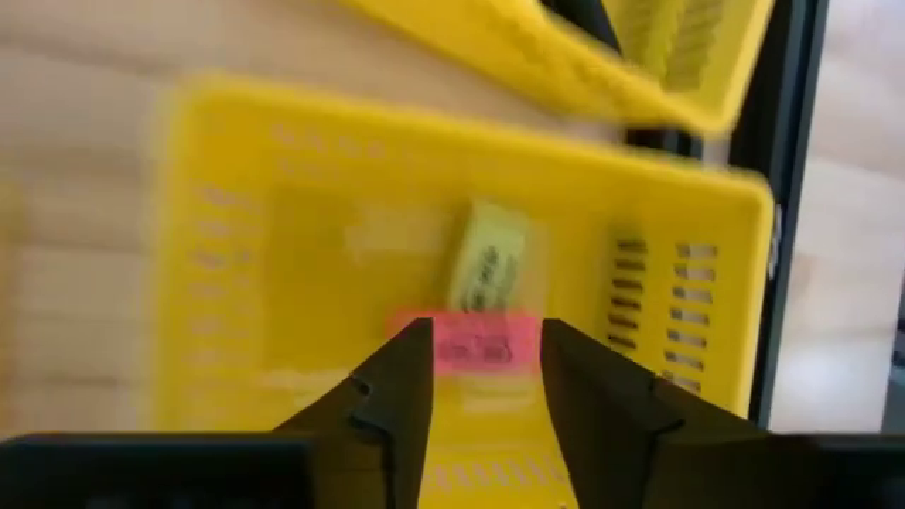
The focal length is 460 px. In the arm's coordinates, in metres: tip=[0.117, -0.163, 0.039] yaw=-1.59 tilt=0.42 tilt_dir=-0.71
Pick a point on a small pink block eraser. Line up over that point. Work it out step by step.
Small pink block eraser: at (474, 341)
Spot straight below the gripper: (449, 310)
Offset right in the picture: about 0.006 m
Offset up in the picture: about -0.009 m
Picture right, in the arm's axes = (cos(yaw), sin(yaw)) = (cos(-1.59), sin(-1.59)) = (-0.019, -1.000)
Picture up, in the arm's axes = (-sin(yaw), cos(yaw)) = (1.000, -0.019)
Move = offset right * picture right + offset up * picture up = 0.006 * (-0.019, -1.000) + (-0.009) * (1.000, -0.019) = (-0.009, -0.006) m
Target = tip + move = (0.117, -0.163) + (-0.009, -0.006) = (0.108, -0.169) m
Length of the move = sqrt((-0.009)^2 + (-0.006)^2) = 0.011 m
Lined up before the move (within 0.02 m)? 0.011 < 0.02, so yes
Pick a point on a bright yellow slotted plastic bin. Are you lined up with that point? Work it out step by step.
Bright yellow slotted plastic bin: at (232, 283)
Spot straight below the gripper: (449, 310)
Offset right in the picture: about -0.061 m
Offset up in the picture: about 0.012 m
Picture right, in the arm's axes = (cos(yaw), sin(yaw)) = (cos(-1.59), sin(-1.59)) = (-0.019, -1.000)
Picture up, in the arm's axes = (-sin(yaw), cos(yaw)) = (1.000, -0.019)
Move = offset right * picture right + offset up * picture up = -0.061 * (-0.019, -1.000) + 0.012 * (1.000, -0.019) = (0.013, 0.061) m
Target = tip + move = (0.117, -0.163) + (0.013, 0.061) = (0.130, -0.102) m
Length of the move = sqrt(0.013^2 + 0.061^2) = 0.062 m
Lined up (within 0.02 m)? 0.062 >= 0.02, so no
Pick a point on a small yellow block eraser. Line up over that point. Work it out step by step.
Small yellow block eraser: at (487, 269)
Spot straight below the gripper: (449, 310)
Offset right in the picture: about 0.013 m
Offset up in the picture: about 0.013 m
Picture right, in the arm's axes = (cos(yaw), sin(yaw)) = (cos(-1.59), sin(-1.59)) = (-0.019, -1.000)
Picture up, in the arm's axes = (-sin(yaw), cos(yaw)) = (1.000, -0.019)
Move = offset right * picture right + offset up * picture up = 0.013 * (-0.019, -1.000) + 0.013 * (1.000, -0.019) = (0.013, -0.013) m
Target = tip + move = (0.117, -0.163) + (0.013, -0.013) = (0.130, -0.176) m
Length of the move = sqrt(0.013^2 + (-0.013)^2) = 0.018 m
Lined up before the move (within 0.02 m)? 0.018 < 0.02, so yes
